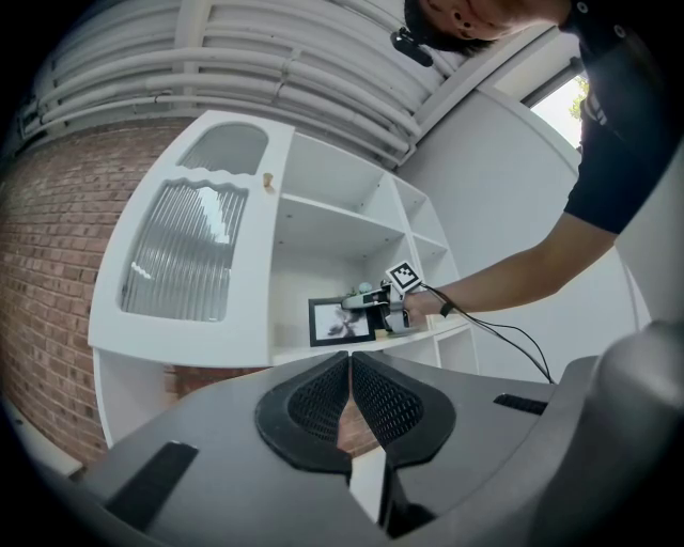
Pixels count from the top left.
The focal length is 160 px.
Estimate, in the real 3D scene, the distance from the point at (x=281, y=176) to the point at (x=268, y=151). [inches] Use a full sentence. The vector from the point at (x=281, y=176) to the point at (x=268, y=151) has a length of 4.1 in.
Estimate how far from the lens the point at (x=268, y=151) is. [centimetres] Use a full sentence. Looking through the camera, the point at (x=268, y=151) is about 32.7 cm away.
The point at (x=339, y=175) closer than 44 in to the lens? yes
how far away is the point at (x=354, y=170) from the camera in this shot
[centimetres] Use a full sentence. From where the picture was taken, the point at (x=354, y=170) is about 59.7 cm away.
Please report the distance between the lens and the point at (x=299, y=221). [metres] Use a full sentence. Measured from the camera, the point at (x=299, y=221) is 0.402 m away.
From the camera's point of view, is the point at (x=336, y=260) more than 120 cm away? no
